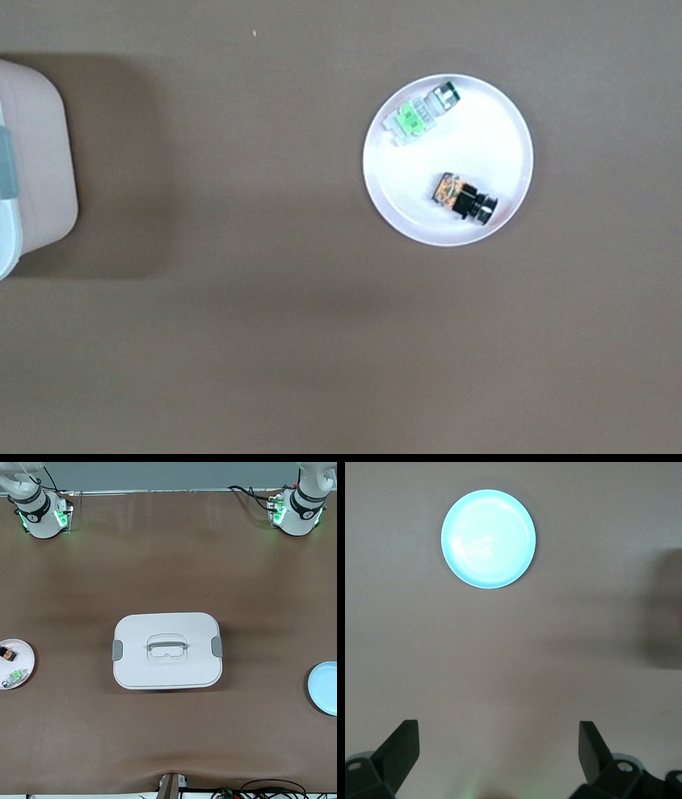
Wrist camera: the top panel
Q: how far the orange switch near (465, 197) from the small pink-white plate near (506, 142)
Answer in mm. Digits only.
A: 77
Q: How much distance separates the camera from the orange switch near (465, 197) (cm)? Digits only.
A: 60.3
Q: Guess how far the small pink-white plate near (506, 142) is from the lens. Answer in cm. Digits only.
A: 60.7
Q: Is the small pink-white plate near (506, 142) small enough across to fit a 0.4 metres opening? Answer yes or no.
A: Yes.
